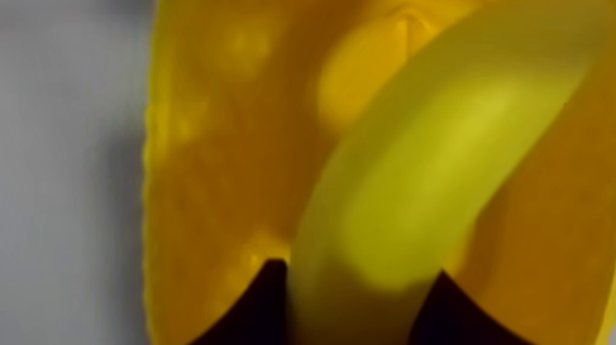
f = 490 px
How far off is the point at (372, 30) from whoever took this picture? I'd estimate 25.2 cm.
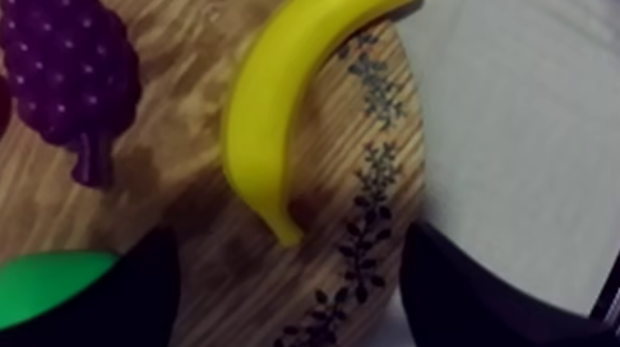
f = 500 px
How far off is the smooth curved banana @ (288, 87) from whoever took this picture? I'd estimate 22.4 cm.
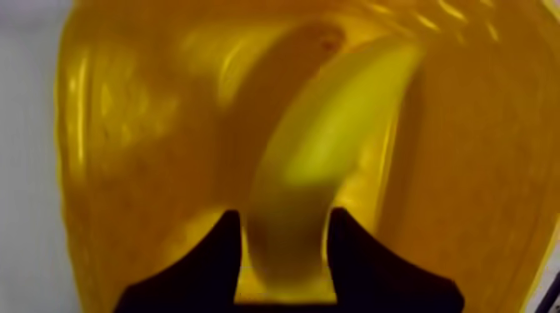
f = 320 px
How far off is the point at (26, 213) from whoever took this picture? I'd estimate 22.1 cm.
